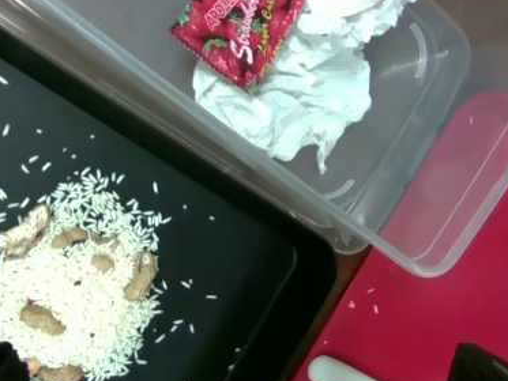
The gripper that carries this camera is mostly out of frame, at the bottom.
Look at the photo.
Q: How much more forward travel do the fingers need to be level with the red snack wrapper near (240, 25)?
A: 20.1cm
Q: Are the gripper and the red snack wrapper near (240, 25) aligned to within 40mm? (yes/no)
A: No
